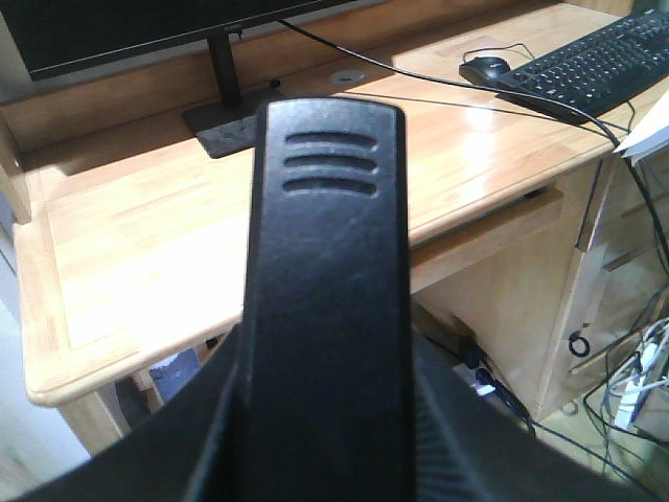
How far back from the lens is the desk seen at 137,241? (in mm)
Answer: approx. 619mm
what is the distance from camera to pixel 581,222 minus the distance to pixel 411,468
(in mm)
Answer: approx. 746mm
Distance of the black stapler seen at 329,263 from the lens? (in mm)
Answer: approx. 110mm
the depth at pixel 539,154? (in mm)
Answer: approx. 683mm
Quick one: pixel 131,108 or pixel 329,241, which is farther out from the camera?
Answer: pixel 131,108
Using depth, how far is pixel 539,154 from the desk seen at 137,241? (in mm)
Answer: approx. 525mm
